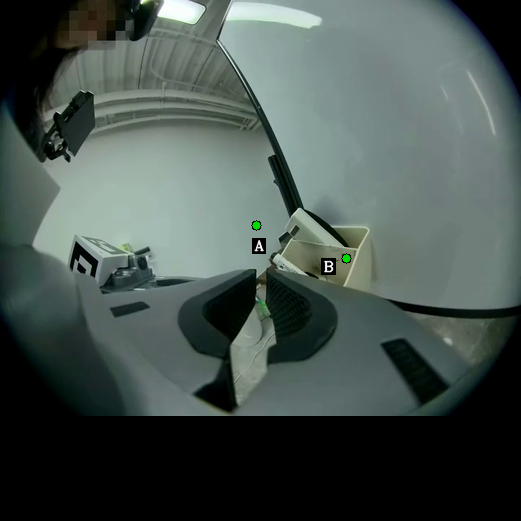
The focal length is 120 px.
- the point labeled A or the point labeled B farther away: point labeled A
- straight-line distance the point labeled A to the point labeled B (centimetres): 171.2
